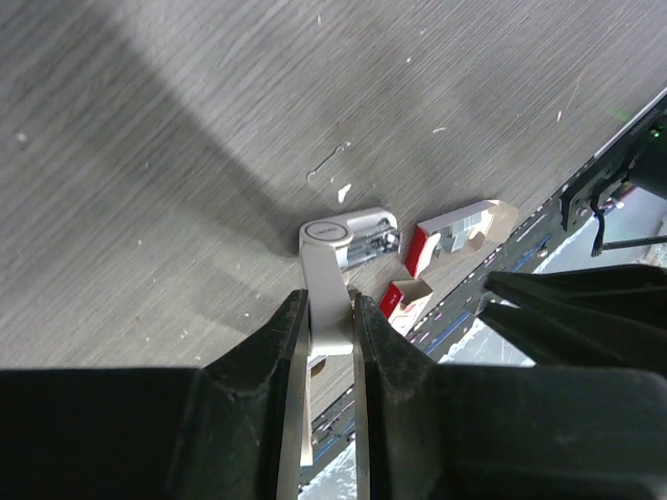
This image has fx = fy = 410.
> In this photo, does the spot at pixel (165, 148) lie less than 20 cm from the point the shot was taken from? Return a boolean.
True
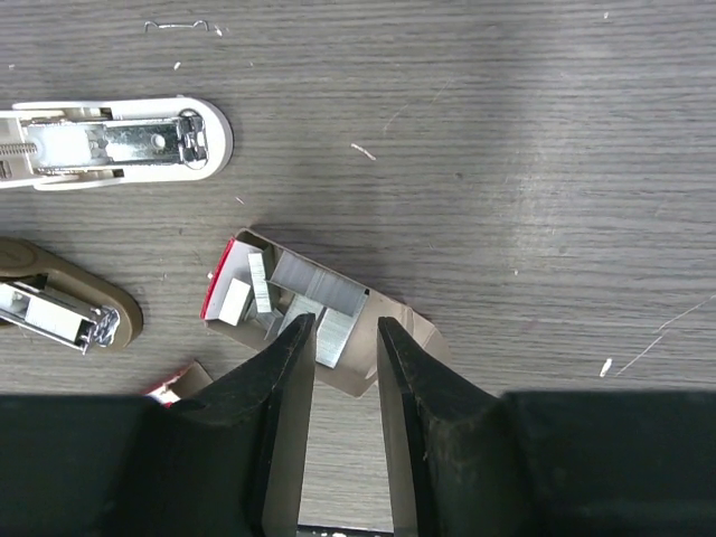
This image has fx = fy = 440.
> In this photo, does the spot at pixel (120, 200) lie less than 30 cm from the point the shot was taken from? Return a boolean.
True
